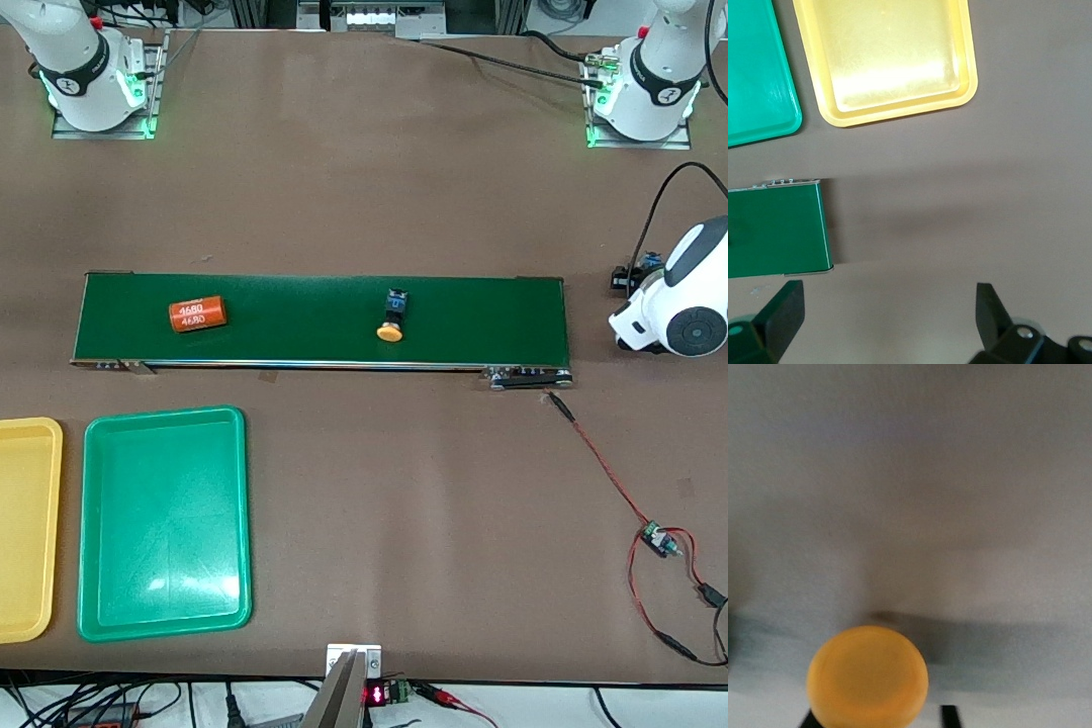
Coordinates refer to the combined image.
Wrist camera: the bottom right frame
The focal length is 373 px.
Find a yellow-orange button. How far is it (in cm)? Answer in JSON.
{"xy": [867, 682], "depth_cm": 11.2}
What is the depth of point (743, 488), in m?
0.103
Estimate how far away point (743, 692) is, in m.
0.202
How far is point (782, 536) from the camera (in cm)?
11.4
